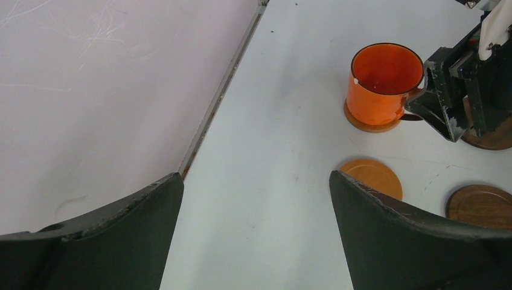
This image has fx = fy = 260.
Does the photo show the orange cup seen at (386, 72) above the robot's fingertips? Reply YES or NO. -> YES.
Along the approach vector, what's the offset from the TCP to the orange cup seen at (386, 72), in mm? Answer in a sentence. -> The forward offset of the orange cup seen at (386, 72) from the gripper's fingertips along the gripper's axis is 246 mm.
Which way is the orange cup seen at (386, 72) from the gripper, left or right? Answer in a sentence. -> Aligning the TCP with the orange cup seen at (386, 72) requires a shift to the right.
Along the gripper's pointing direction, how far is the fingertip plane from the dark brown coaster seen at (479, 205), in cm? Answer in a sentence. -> Along the gripper's pointing direction, the dark brown coaster seen at (479, 205) lies ahead of the fingertips by 6.7 cm.
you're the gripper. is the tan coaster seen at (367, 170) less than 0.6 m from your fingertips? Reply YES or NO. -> YES
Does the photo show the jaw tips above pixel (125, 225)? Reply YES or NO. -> YES.
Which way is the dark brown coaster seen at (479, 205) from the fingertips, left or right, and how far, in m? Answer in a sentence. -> For the fingers to line up with the dark brown coaster seen at (479, 205), the hand should shift 0.277 m right.
